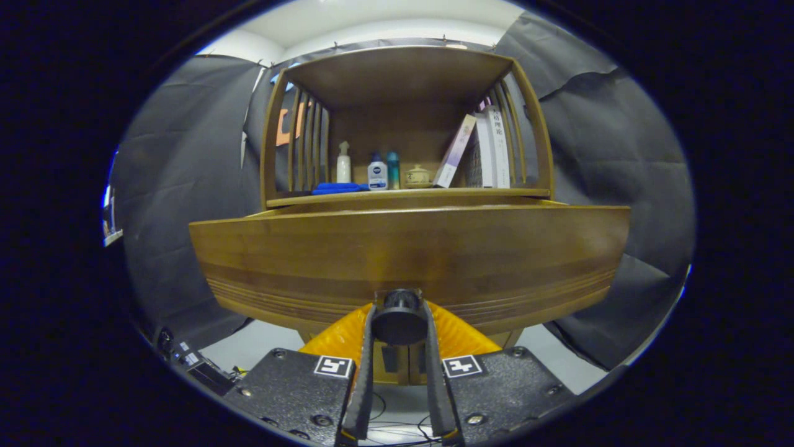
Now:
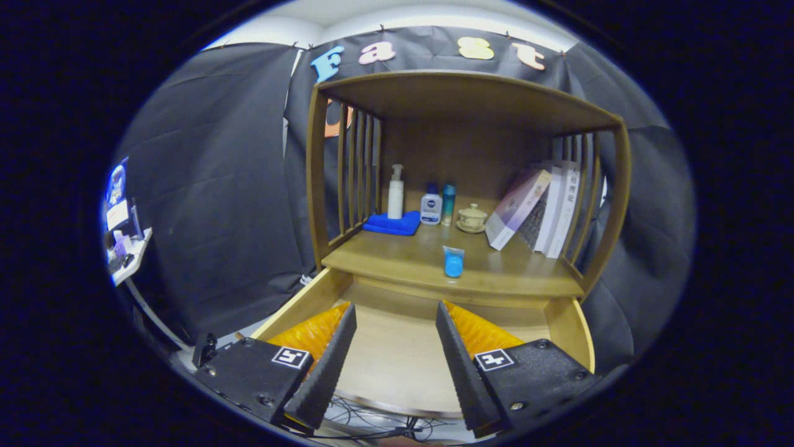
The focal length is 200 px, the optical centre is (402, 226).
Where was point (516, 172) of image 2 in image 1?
[451, 136]
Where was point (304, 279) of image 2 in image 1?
hidden
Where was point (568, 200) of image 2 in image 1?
[497, 133]
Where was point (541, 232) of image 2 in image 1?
[483, 167]
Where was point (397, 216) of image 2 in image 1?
[345, 181]
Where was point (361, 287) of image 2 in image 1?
hidden
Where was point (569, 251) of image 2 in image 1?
[517, 178]
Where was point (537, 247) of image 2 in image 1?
[485, 182]
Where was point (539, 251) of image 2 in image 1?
[489, 186]
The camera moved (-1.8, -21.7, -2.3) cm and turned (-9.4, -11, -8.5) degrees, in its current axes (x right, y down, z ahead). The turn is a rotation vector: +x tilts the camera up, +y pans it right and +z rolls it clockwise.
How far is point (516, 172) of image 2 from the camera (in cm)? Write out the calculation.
Same point in image 1: (451, 136)
Lens distortion: too large to triangulate
Depth by eye ≈ 51.2 cm
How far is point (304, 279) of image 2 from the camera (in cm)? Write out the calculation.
Same point in image 1: hidden, so can't triangulate
Depth by eye ≈ 131.5 cm
